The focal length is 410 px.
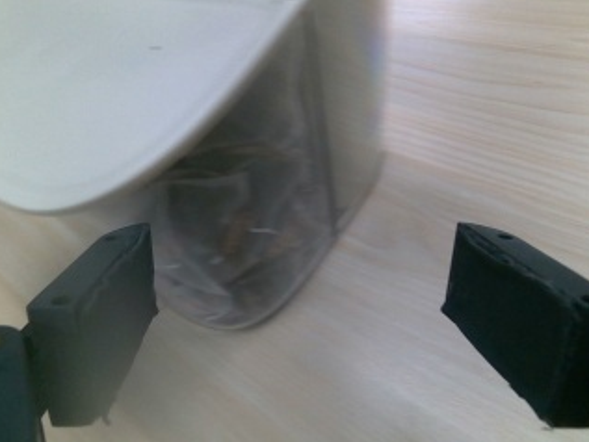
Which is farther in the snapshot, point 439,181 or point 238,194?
point 439,181

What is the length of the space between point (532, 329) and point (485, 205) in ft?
0.45

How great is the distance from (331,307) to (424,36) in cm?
21.7

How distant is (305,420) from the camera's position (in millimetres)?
157

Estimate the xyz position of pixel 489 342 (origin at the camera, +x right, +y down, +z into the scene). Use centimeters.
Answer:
(4.1, 2.6, 8.8)

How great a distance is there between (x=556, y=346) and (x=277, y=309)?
0.406 feet

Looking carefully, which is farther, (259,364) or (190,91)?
(259,364)

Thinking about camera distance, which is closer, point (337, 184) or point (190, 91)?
point (190, 91)

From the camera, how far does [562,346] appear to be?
0.07 metres

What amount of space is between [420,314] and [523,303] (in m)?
0.10

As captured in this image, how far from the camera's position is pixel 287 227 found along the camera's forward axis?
0.15 m

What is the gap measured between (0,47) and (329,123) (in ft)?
0.43

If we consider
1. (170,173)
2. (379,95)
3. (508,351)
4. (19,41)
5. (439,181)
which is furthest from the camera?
(439,181)

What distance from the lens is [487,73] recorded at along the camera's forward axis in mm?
257

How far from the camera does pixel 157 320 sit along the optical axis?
193 millimetres

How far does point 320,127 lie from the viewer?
144 mm

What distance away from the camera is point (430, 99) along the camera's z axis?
253 millimetres

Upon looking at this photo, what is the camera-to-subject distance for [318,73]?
128 millimetres

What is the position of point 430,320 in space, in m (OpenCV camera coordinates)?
(0.056, 0.041, 0.172)

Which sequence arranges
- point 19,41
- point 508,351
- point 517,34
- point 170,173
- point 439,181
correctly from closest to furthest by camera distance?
point 508,351 → point 170,173 → point 19,41 → point 439,181 → point 517,34

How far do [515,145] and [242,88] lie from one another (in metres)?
0.17

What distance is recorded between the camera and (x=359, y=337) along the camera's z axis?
173 mm

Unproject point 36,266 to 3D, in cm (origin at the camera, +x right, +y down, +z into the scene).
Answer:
(-15.5, 2.7, 23.0)
